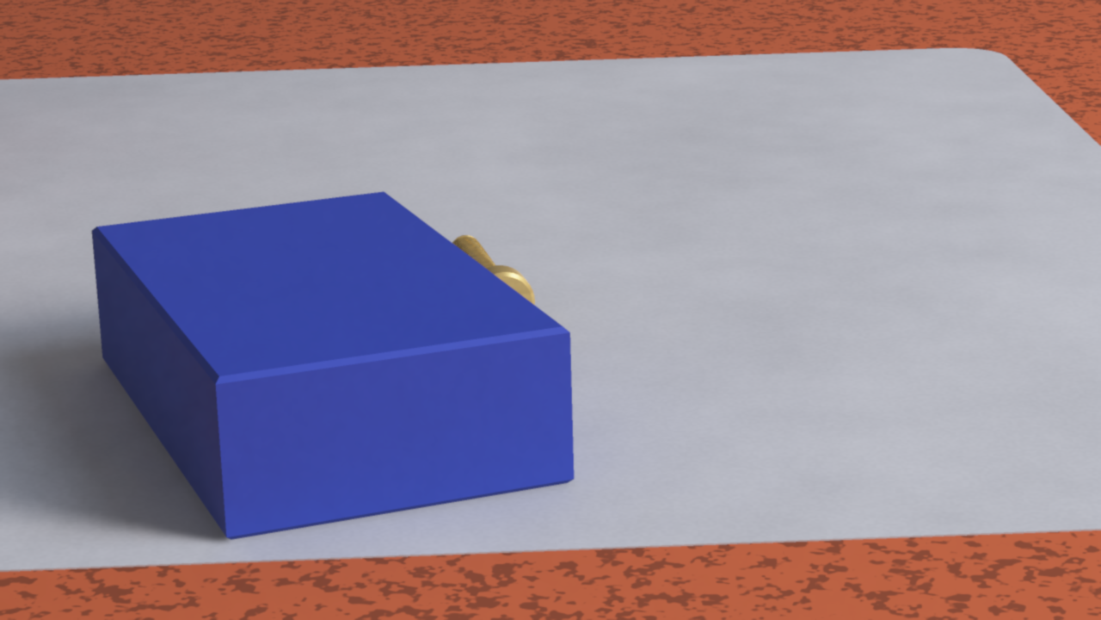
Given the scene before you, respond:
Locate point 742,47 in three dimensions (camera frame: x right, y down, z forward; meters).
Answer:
(0.052, -0.071, 0.666)

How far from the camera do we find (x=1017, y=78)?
24.33 inches

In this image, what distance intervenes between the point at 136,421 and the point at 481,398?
0.070m

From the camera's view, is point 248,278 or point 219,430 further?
point 248,278

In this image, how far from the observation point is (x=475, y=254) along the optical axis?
44.9cm

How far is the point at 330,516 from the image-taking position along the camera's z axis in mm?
348

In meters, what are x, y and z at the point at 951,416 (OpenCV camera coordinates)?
(0.063, 0.017, 0.384)

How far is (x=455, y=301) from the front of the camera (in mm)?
367

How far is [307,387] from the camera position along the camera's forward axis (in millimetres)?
341

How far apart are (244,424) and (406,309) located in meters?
0.036

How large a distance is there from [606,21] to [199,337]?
371 millimetres

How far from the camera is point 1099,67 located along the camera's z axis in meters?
0.629

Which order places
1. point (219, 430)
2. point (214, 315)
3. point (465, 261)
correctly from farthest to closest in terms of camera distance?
point (465, 261)
point (214, 315)
point (219, 430)

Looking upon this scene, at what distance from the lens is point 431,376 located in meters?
0.348

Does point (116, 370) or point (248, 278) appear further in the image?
point (116, 370)

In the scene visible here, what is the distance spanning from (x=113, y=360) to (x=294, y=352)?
7.5 centimetres

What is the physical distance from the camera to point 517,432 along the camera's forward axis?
35.5 cm

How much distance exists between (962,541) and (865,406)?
5.5 cm

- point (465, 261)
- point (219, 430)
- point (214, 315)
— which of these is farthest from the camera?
point (465, 261)

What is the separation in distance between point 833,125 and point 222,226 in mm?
206

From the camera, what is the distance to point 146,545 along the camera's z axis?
0.343 m

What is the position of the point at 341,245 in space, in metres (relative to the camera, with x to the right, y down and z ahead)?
(-0.034, -0.010, 0.398)
